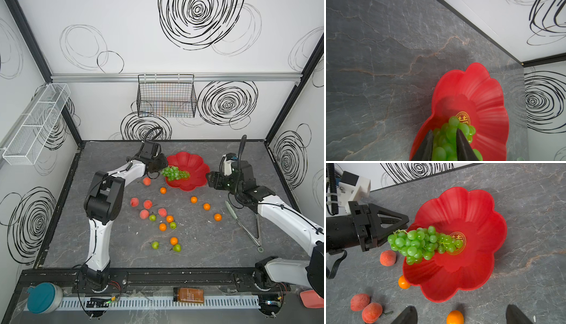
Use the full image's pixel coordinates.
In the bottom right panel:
TCP to the red flower-shaped fruit bowl at pixel (460, 209) along tool axis (centimeters): 28
